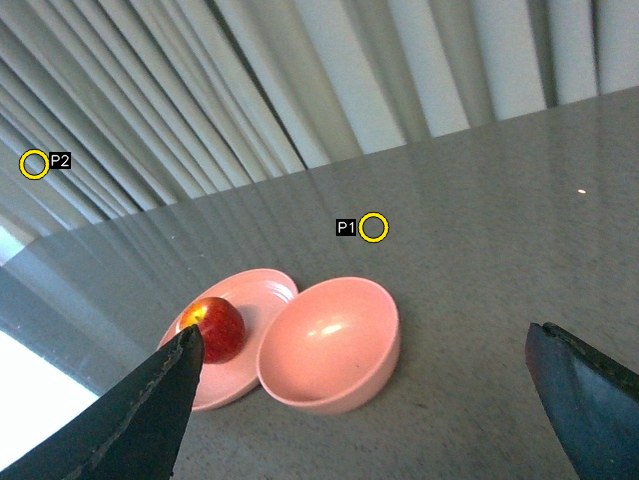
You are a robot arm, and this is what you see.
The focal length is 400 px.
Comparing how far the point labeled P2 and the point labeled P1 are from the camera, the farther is the point labeled P2.
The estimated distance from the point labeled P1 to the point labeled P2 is 977 mm.
